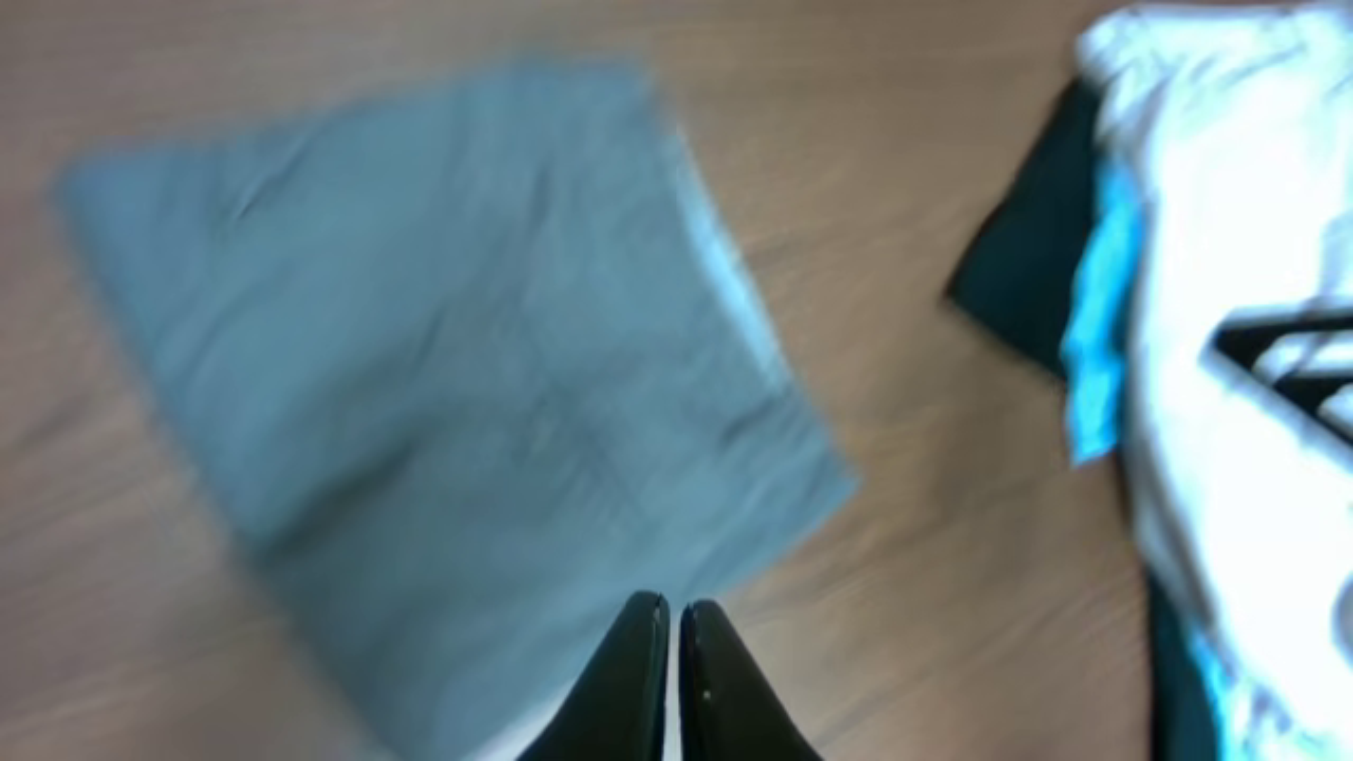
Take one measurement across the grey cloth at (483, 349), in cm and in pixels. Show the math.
Real size ~ 28.0 cm
Edge pixels: (210, 489), (716, 231)
Apparent size = sqrt((716 - 210)**2 + (489 - 231)**2) = 568 px
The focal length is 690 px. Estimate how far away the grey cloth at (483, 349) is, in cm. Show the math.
Depth = focal length * real size / apparent size = 690 * 28.0 / 568 = 34.0 cm
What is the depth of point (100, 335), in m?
0.292
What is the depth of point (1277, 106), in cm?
48.4
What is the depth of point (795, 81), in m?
0.410
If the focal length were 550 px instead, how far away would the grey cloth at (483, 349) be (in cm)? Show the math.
Depth = focal length * real size / apparent size = 550 * 28.0 / 568 = 27.1 cm
